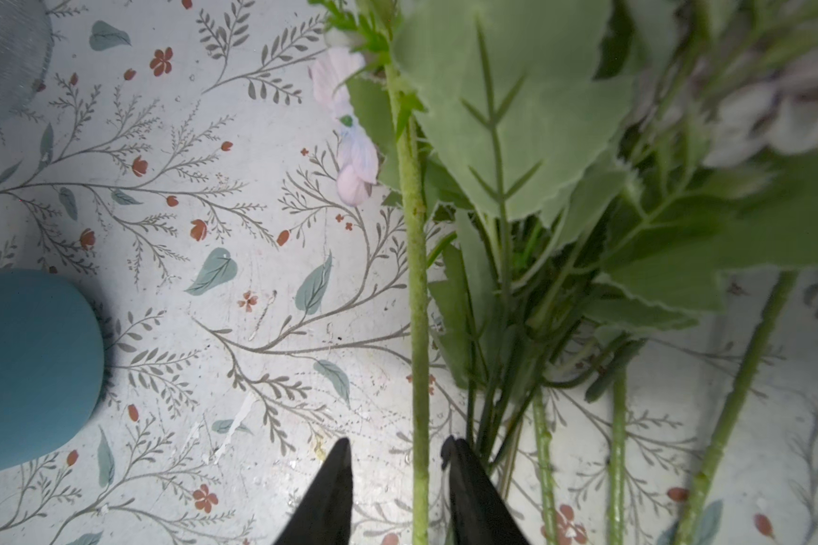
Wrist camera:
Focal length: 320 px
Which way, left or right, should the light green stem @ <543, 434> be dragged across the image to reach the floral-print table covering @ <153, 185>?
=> left
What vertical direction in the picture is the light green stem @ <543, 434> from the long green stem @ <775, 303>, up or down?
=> down
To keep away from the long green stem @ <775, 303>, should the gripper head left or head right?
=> left
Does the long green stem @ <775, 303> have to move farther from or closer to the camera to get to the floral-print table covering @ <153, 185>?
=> farther
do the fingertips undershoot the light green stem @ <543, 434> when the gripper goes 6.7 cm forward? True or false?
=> false
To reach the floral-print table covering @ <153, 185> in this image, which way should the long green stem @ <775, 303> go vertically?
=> up
